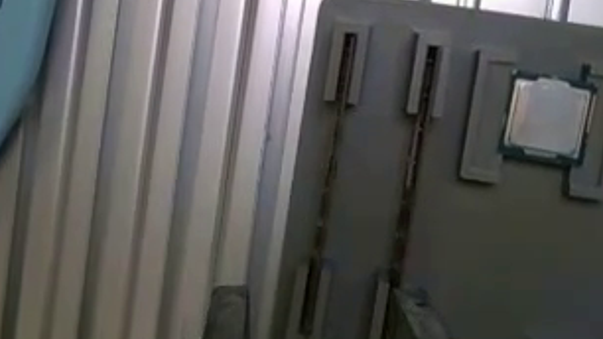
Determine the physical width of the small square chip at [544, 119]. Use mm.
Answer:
Something like 33 millimetres.
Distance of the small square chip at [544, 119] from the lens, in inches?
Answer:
Depth: 13.2 inches.
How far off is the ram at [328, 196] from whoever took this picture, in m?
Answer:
The camera is 0.352 metres from the ram at [328, 196].
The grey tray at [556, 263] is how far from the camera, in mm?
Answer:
The depth is 346 millimetres.
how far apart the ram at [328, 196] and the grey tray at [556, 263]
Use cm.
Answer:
10.6 centimetres or so.
